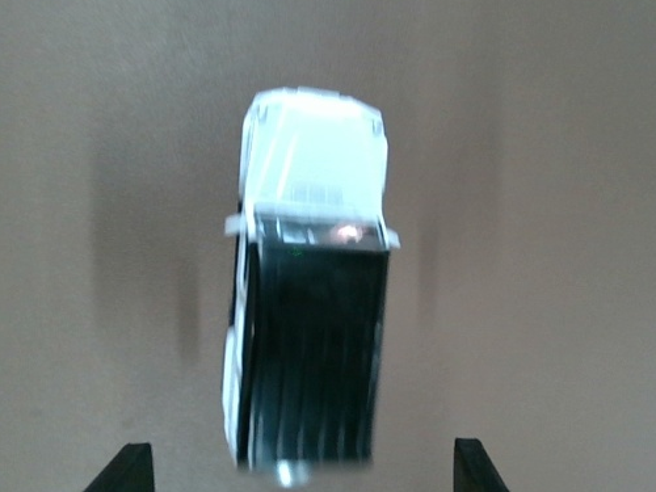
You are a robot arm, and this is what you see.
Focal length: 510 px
In the actual world, point x=364, y=421 is how far from the toy at x=308, y=345? [centimetres] 2.9 centimeters
Say the depth of point x=606, y=336. [centimetres] 22.8 centimeters
Does the camera see point x=32, y=232 from a shorter distance than the toy at x=308, y=345? nope
Work out how far point x=105, y=105 is from the camera's viewpoint. [centimetres] 18.4 centimeters
How far apart are point x=32, y=232 and point x=168, y=58 in real space, point to point? [centimetres] 7.9 centimeters
